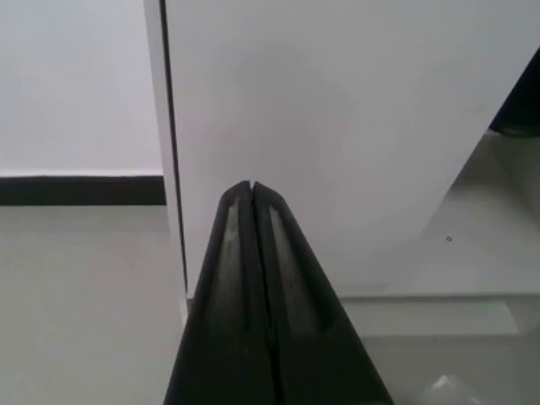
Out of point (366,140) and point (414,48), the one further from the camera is point (366,140).
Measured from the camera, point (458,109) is 299mm away.
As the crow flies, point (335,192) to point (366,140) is 54mm.
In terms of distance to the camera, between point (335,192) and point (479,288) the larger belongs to point (479,288).
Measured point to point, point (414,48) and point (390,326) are 430mm apart.
